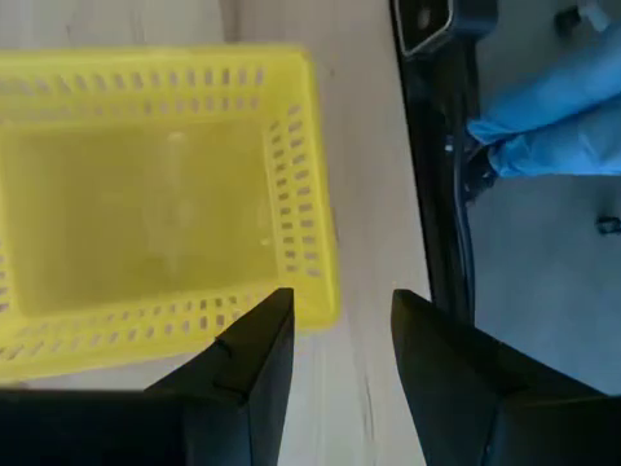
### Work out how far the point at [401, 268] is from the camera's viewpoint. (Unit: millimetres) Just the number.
236

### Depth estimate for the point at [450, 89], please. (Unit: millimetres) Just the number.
213

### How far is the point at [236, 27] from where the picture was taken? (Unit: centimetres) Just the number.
21.5

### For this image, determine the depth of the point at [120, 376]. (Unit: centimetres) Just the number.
20.3

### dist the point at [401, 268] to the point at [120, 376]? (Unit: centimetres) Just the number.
15.6

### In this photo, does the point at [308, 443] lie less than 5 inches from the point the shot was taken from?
No.

